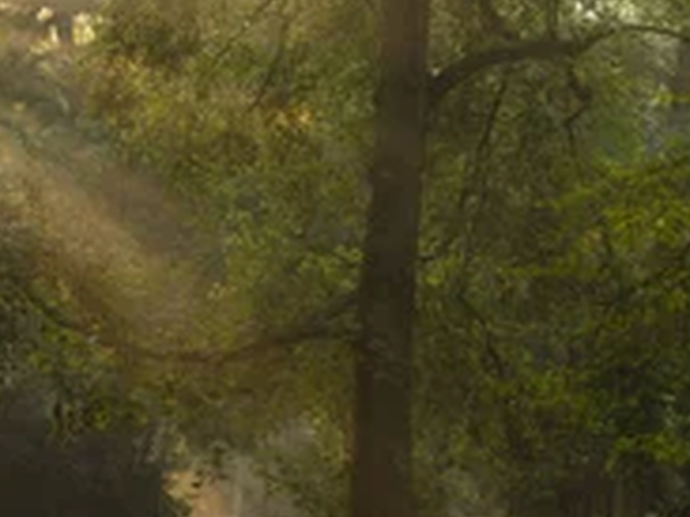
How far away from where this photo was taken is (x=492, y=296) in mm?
23433

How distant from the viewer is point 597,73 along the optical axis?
21.7m

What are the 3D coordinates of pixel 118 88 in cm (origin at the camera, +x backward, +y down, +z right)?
(-2097, -201, -268)

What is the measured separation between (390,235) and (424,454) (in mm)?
6054

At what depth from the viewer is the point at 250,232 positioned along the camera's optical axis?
81.1ft

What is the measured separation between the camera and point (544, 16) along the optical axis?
21.1 meters

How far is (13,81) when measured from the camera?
3301 cm

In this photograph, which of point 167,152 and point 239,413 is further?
point 239,413

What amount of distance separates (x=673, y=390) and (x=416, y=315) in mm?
4685

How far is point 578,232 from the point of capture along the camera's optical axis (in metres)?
19.0

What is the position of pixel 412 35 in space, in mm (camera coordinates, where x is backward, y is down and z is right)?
(-19270, -2378, 712)

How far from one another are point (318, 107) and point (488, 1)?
2.78m

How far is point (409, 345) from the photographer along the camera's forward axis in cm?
1885

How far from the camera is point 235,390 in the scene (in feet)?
63.7

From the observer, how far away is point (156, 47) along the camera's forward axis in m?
20.2

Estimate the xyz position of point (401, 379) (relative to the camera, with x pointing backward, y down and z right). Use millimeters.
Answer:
(-18693, 1260, 580)

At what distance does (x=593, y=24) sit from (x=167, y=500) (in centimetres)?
1637

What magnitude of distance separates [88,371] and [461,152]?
5.77 metres

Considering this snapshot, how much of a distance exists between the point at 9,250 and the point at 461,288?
561 centimetres

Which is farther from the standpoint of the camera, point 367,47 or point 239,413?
point 239,413

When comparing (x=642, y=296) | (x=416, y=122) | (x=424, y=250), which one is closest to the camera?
(x=642, y=296)

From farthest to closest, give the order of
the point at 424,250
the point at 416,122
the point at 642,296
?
the point at 424,250, the point at 416,122, the point at 642,296
